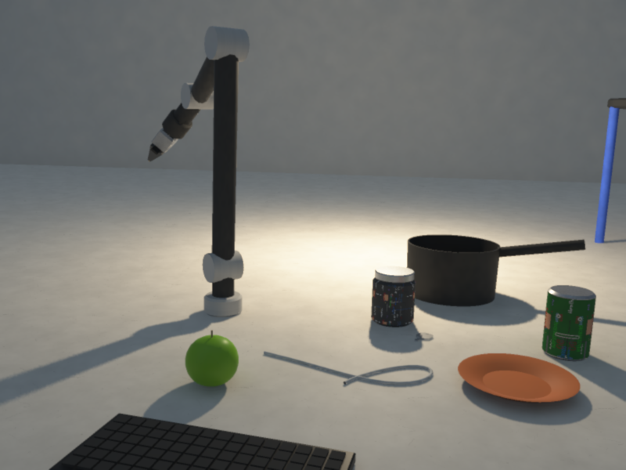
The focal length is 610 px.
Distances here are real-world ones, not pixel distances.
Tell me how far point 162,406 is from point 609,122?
1685 millimetres

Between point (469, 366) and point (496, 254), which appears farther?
point (496, 254)

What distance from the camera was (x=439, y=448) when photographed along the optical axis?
71.7 centimetres

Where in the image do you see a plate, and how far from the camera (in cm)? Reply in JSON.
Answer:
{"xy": [519, 377], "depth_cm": 91.0}

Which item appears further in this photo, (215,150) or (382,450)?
(215,150)

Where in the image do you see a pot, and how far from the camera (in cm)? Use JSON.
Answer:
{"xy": [465, 269], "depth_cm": 124.8}

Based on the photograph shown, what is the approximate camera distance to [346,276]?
4.879ft

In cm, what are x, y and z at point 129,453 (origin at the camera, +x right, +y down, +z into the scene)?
(-19.9, 23.7, 66.0)

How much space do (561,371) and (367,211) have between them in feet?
5.463

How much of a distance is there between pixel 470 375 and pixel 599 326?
41.6 cm

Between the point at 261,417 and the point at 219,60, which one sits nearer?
the point at 261,417

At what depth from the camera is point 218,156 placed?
1.108m

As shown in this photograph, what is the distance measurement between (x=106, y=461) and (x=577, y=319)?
727mm

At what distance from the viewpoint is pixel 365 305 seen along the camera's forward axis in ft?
4.134

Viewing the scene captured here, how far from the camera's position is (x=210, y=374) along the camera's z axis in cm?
83.3

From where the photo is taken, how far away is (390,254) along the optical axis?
1740mm

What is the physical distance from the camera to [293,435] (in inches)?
29.08

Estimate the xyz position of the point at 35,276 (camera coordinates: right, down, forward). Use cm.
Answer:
(-64.8, 9.6, 141.9)

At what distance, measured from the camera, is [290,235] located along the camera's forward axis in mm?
1980

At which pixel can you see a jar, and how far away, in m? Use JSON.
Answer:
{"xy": [393, 296], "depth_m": 1.113}
